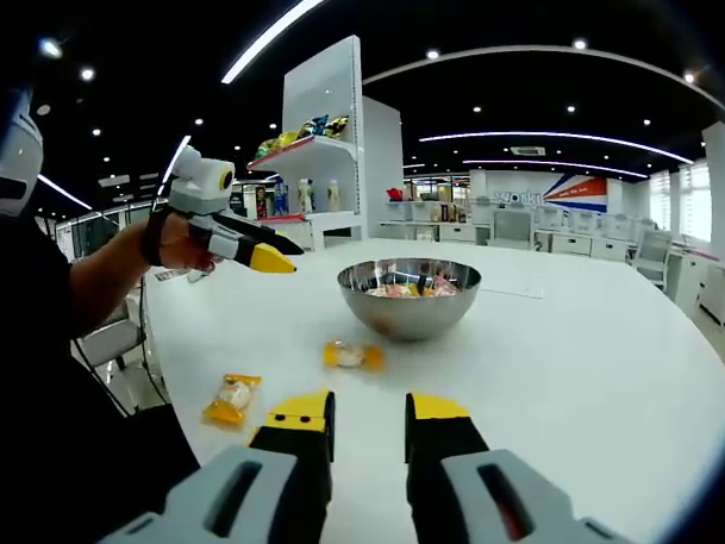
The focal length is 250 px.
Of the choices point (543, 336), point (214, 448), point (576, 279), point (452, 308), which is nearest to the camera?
point (214, 448)

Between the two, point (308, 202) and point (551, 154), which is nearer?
point (308, 202)

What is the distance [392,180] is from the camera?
11.165 feet

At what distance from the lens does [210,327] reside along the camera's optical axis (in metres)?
0.395

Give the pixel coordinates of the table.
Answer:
(597,367)

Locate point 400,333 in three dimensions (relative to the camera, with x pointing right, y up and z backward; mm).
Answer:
(46, -76, -298)

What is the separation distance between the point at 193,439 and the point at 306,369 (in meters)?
0.163

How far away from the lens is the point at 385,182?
327.1 centimetres

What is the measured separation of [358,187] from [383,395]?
3.949 feet

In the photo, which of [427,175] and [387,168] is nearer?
[387,168]

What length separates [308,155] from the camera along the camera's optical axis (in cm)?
121.3

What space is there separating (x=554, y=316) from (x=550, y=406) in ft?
0.800

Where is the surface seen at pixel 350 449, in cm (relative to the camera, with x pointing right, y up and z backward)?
(-1.1, -14.5, -16.9)

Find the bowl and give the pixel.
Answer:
(410, 296)

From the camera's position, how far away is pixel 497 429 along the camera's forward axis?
0.166m

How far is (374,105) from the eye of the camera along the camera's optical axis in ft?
9.727

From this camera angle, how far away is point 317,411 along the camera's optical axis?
0.087 meters

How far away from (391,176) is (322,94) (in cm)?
221.0

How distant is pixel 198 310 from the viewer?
0.479 meters
